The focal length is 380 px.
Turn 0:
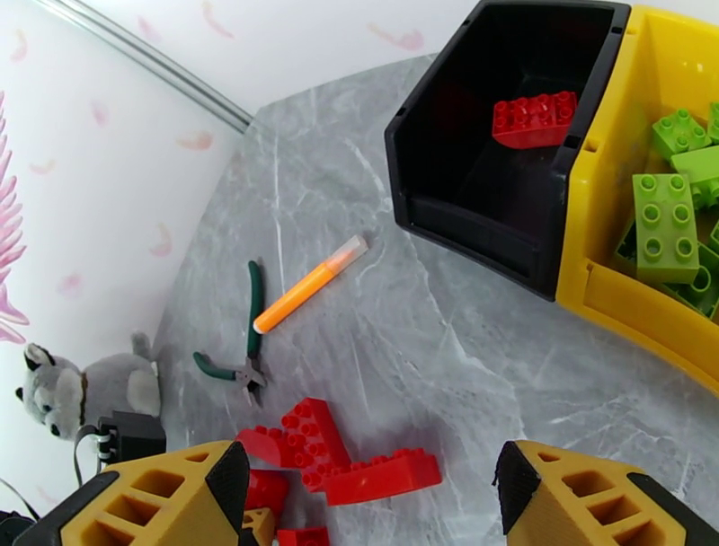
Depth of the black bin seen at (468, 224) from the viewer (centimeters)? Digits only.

20.0

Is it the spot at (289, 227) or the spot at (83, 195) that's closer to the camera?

spot at (289, 227)

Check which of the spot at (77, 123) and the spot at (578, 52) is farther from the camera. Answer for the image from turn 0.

spot at (77, 123)

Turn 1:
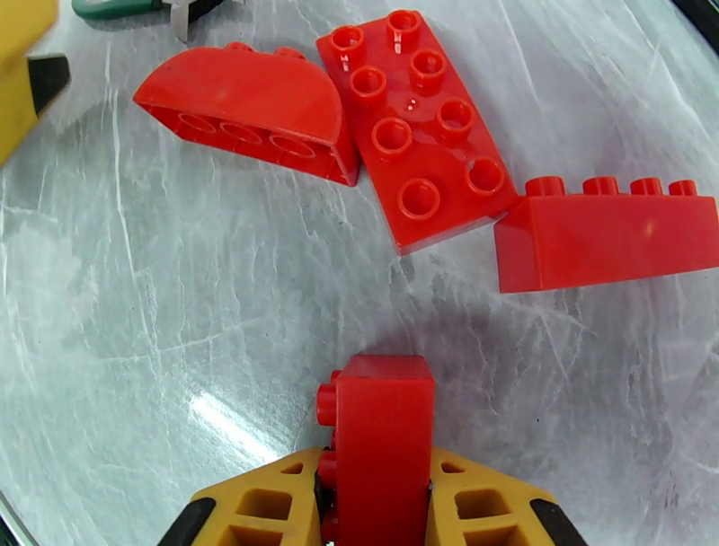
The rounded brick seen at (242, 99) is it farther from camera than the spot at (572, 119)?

no

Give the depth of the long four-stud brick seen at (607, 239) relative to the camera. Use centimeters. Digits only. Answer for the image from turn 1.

6.9

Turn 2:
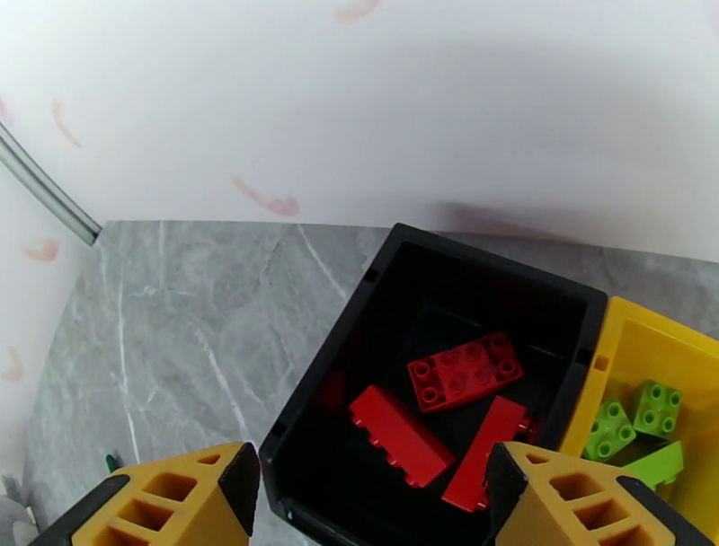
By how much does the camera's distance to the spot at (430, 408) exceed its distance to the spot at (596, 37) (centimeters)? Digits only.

8.8

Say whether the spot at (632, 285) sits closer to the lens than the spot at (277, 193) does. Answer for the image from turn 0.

yes

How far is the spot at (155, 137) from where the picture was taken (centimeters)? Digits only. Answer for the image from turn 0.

55.1

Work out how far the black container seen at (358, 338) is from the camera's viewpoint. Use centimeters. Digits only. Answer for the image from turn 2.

19.2

